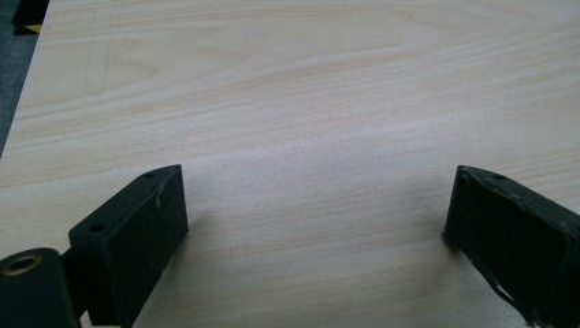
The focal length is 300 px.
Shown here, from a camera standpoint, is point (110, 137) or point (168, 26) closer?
point (110, 137)

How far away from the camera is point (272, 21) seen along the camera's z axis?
0.646 ft

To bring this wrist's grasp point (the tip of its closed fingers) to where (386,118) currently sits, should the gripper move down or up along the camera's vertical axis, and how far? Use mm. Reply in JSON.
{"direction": "up", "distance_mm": 32}

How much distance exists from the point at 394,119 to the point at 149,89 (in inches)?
5.50

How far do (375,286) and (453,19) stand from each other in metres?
0.18

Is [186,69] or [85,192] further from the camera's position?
[186,69]

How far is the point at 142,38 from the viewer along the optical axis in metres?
0.19

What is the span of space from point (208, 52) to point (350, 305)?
161 mm

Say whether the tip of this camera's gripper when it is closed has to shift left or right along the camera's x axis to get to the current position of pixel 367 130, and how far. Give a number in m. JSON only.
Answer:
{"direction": "right", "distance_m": 0.031}

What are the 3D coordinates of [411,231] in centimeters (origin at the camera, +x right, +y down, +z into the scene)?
(5.3, 3.0, 13.0)

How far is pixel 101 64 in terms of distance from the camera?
7.20 inches

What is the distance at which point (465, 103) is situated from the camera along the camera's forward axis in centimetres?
16.2

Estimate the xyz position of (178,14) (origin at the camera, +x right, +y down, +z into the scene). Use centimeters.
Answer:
(-7.7, -10.3, 20.3)

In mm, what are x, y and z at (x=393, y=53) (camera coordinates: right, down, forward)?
(63, -67, 180)

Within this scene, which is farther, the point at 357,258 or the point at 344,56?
the point at 344,56

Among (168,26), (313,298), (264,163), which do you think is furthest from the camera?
(168,26)

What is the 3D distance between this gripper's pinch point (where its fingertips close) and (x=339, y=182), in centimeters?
3.2

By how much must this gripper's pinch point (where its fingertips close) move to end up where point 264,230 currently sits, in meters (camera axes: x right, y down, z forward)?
(-0.021, 0.022, 0.018)

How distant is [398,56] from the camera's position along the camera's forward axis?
0.18 metres

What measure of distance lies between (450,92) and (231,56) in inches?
5.10

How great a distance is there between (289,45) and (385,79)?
0.06 metres

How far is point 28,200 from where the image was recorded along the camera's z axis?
14.2 centimetres

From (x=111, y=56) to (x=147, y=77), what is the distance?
3.3 centimetres

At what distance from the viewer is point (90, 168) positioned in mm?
150

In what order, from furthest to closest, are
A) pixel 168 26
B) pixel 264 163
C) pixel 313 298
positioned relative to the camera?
pixel 168 26 > pixel 264 163 > pixel 313 298

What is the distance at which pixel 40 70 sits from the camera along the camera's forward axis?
0.18m

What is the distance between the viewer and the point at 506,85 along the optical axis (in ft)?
0.55
